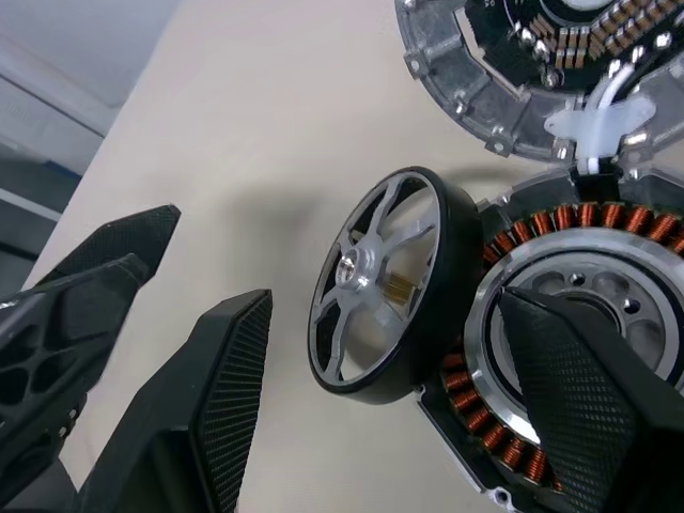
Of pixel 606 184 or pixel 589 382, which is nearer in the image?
pixel 589 382

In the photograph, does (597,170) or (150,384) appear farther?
(597,170)

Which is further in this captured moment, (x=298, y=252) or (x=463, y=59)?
(x=298, y=252)

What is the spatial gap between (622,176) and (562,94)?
0.027 m

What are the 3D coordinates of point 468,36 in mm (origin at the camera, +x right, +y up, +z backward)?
(35, 59, -112)

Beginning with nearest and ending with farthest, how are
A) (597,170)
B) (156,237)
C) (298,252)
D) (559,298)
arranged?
(559,298), (597,170), (156,237), (298,252)

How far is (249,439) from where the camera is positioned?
0.262 ft

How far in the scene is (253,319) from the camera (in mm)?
87

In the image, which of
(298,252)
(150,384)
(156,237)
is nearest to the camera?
(150,384)

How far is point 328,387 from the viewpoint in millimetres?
135

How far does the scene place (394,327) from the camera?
0.127 m

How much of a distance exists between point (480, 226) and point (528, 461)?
0.064 metres

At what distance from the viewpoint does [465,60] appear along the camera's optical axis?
4.54 inches

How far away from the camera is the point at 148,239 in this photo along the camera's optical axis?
14.7 cm

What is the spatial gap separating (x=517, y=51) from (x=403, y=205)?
6.7cm

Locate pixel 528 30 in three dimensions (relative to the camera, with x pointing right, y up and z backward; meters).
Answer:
(0.048, 0.058, -0.106)

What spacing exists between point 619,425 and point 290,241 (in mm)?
175

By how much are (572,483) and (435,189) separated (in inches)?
3.26

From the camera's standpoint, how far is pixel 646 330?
0.099m

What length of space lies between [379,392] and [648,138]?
0.317ft

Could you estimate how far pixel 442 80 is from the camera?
0.121 meters

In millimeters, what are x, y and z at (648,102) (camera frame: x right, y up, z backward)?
(74, 37, -99)

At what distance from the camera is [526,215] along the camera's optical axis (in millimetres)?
131
